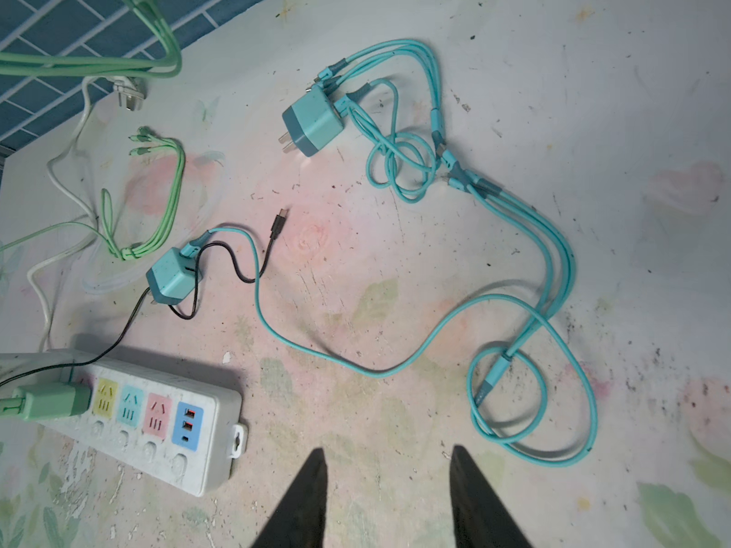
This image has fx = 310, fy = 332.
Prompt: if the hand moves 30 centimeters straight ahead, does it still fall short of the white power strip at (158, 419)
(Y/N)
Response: N

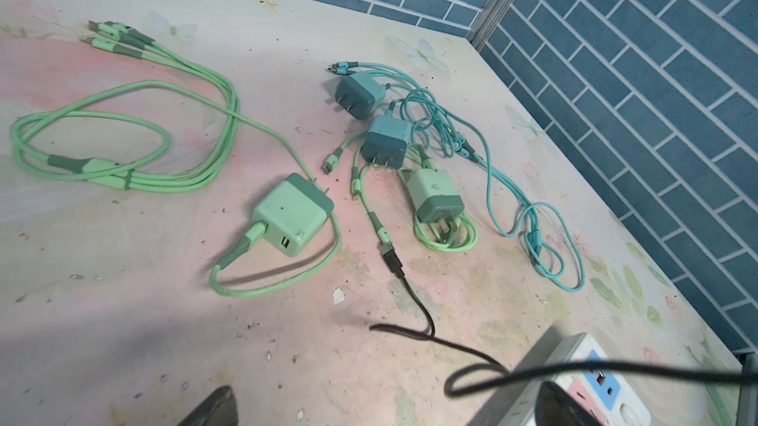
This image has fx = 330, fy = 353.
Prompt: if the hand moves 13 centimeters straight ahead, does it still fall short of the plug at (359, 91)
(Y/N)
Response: Y

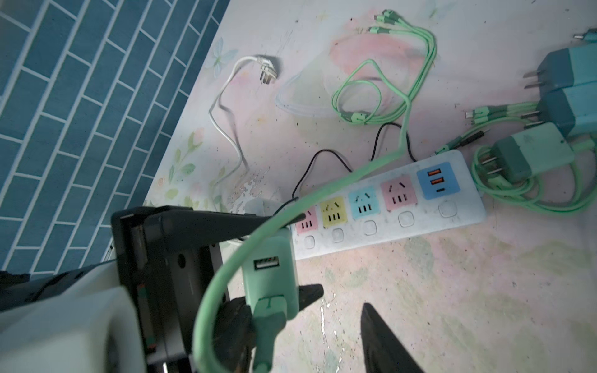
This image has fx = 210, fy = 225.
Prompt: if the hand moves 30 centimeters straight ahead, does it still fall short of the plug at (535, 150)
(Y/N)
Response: N

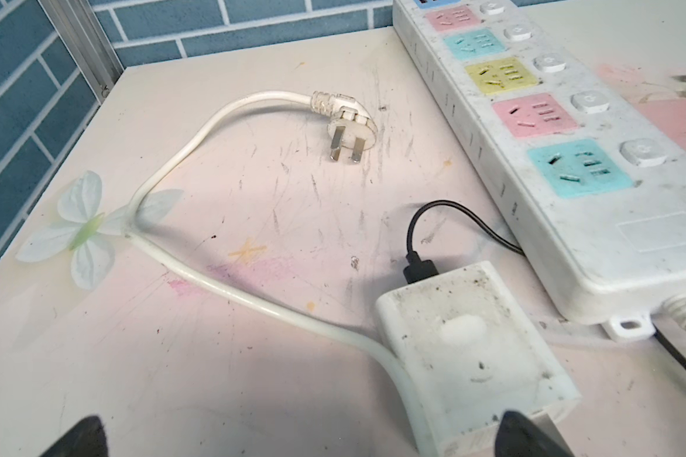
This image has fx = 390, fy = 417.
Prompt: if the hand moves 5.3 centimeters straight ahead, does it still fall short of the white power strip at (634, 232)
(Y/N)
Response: Y

